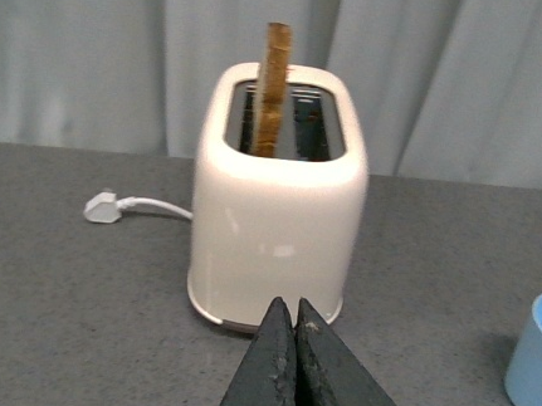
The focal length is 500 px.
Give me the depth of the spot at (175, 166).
Approx. 25.7 inches.
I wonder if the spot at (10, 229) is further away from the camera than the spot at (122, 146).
No.
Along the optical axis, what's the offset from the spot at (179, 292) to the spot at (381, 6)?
Approx. 3.4 inches.
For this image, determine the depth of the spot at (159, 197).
Approx. 23.2 inches.
